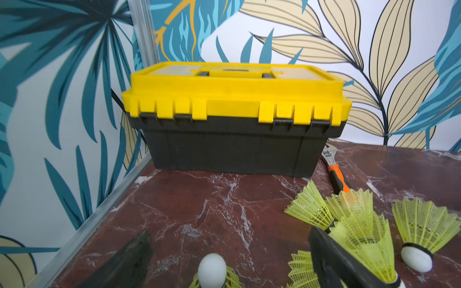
* **hand lateral shift for the smooth storage box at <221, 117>:** left by 1.3 centimeters
* **fingertips to the neon yellow-green shuttlecock at <308, 208>:** 17.7 centimeters
* **wrist-cam vertical offset from the tool axis to the smooth storage box:** up by 0.8 centimeters
* **fingertip plane to the smooth storage box:** 18.0 centimeters
